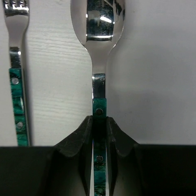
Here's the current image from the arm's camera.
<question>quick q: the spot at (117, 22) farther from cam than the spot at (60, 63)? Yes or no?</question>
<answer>No.</answer>
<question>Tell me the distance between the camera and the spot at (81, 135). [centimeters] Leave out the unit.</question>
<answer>9.5</answer>
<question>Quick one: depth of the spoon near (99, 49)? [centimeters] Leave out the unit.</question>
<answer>13.0</answer>
